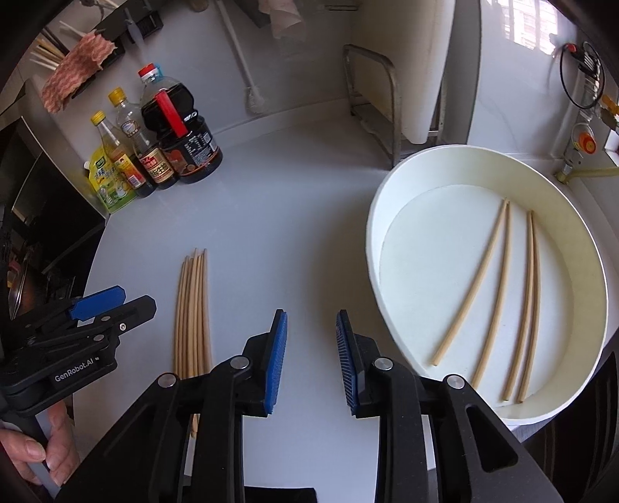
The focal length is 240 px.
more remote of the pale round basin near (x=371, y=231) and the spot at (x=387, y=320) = the pale round basin near (x=371, y=231)
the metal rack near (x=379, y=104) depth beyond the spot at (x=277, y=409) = 9 centimeters
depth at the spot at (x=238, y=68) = 32 centimeters
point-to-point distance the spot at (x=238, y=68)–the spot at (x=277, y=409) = 53 centimeters
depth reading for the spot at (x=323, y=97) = 40 centimeters
